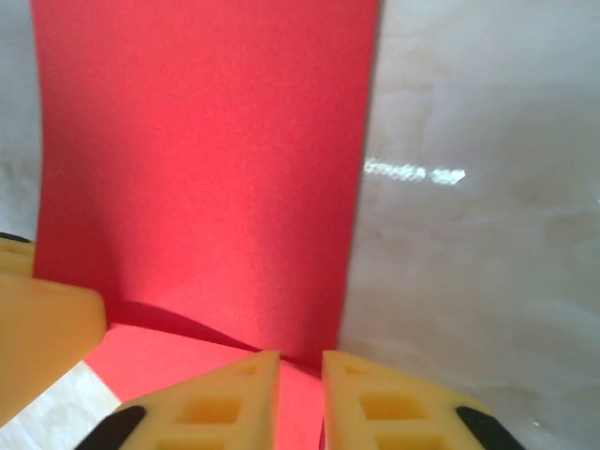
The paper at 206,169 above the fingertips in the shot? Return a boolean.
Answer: True.
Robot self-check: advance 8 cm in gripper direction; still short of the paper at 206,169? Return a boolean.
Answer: False
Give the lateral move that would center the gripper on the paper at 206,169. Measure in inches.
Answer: It's 1.1 in to the left.
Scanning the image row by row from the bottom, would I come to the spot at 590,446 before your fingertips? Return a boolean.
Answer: True.
